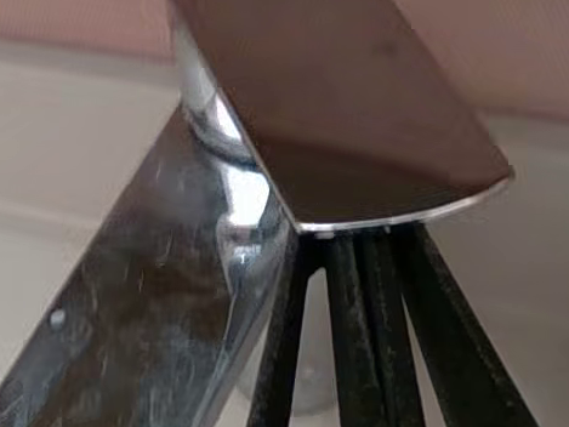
(1) the depth at the spot at x=544, y=194?
Solution: 24 centimetres
(2) Estimate how far from the lens the chrome faucet lever at x=325, y=75 is.
Solution: 13 centimetres
(3) At what distance from the camera does the spot at x=200, y=165 appear?
Solution: 18 centimetres
(4) Quick one: depth of the spot at x=205, y=278?
Solution: 16 centimetres
(5) closest to cam between the spot at x=548, y=375 and the spot at x=120, y=365?
Solution: the spot at x=120, y=365
(6) If you stretched a string from the spot at x=363, y=168 straight to the spot at x=548, y=375, how long would it be?
Solution: 17 centimetres
